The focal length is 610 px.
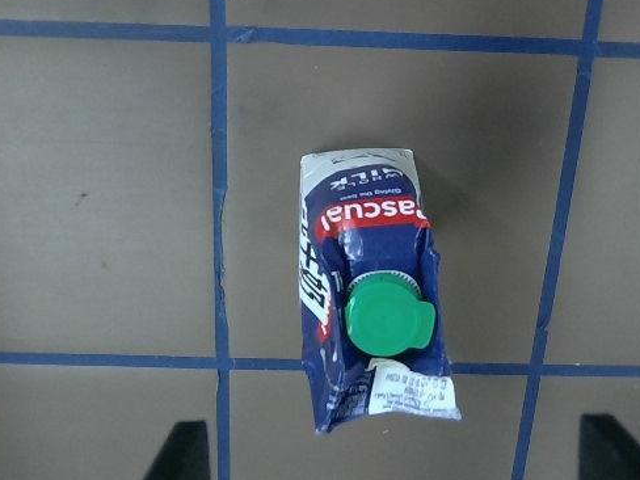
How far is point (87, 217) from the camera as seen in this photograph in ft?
1.404

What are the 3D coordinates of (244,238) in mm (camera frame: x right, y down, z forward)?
(-53, -2, 432)

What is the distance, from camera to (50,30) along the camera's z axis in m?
0.383

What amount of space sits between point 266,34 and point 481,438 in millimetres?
349

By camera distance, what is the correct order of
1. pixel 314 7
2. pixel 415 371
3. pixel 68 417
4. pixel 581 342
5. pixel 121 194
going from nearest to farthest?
1. pixel 415 371
2. pixel 314 7
3. pixel 121 194
4. pixel 581 342
5. pixel 68 417

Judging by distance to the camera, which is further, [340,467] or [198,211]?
[340,467]

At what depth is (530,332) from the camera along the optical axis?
1.494 ft

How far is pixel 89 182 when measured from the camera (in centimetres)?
41.9

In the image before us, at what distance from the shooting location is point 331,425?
0.251 meters

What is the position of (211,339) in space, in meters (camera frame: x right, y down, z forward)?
(-0.080, 0.073, 0.461)

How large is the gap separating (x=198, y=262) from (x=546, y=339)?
26.4 cm

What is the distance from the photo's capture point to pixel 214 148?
0.409 meters

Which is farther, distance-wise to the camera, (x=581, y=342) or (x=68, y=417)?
(x=68, y=417)

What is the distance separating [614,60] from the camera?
0.383 metres

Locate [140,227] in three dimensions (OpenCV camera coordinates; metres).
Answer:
(-0.124, -0.009, 0.430)

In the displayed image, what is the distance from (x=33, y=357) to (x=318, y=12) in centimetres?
32.6

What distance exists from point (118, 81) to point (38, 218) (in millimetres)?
114

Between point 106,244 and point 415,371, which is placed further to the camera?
point 106,244

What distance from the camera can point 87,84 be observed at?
395mm

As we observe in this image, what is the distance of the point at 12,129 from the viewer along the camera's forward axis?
0.407 meters

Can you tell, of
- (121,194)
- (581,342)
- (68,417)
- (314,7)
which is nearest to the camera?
(314,7)

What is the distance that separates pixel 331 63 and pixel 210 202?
0.125 meters

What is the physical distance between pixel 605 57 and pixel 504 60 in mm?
66
